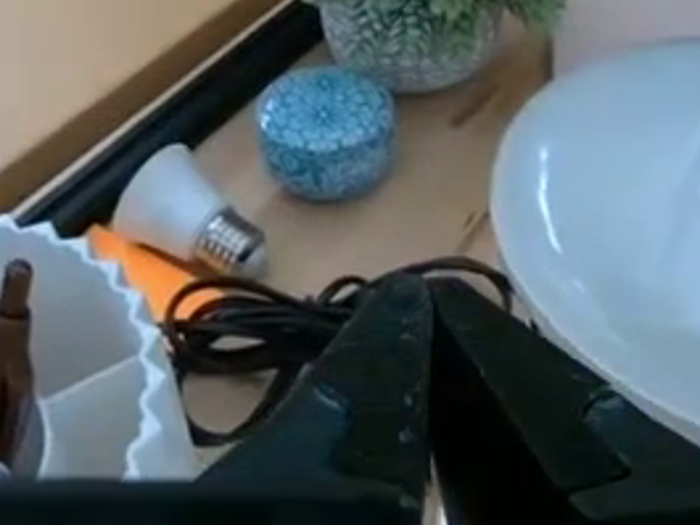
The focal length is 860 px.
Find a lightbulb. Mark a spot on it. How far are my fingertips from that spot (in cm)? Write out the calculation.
Where the fingertips would meet: at (401, 316), depth ≈ 11.0 cm
Lightbulb: at (175, 215), depth ≈ 34.4 cm
Ahead = object depth - fingertip depth = 34.4 - 11.0 = 23.4 cm
Right of the fingertips ≈ -6.9 cm
Down from the fingertips ≈ 0.0 cm
Distance = sqrt(ahead^2 + right^2 + down^2) = sqrt(23.4^2 + (-6.9)^2 + 0.0^2) = 24.4 cm
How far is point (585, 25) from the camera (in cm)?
46.6
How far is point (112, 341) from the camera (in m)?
0.205
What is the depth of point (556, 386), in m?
0.073
